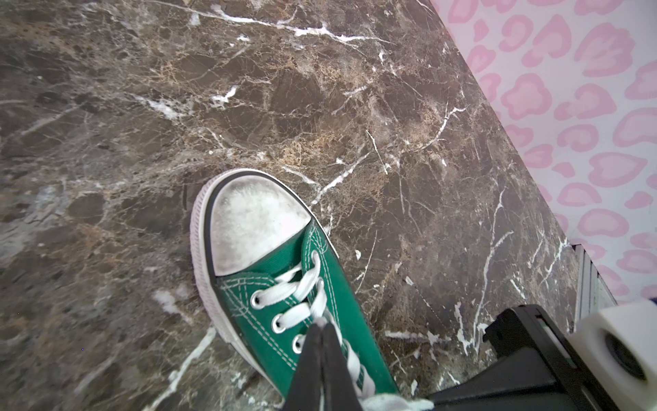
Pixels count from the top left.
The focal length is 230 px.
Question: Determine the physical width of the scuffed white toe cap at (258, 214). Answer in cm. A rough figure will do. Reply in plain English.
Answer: The scuffed white toe cap at (258, 214) measures 6 cm across.

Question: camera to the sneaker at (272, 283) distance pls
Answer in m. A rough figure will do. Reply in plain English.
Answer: The z-distance from the camera to the sneaker at (272, 283) is 0.13 m.

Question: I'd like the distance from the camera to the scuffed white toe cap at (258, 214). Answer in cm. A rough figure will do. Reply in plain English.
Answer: The scuffed white toe cap at (258, 214) appears at a camera distance of 14 cm.

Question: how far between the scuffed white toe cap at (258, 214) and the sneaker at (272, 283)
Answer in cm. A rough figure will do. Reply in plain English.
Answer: A string stretched from the scuffed white toe cap at (258, 214) to the sneaker at (272, 283) would measure 4 cm.

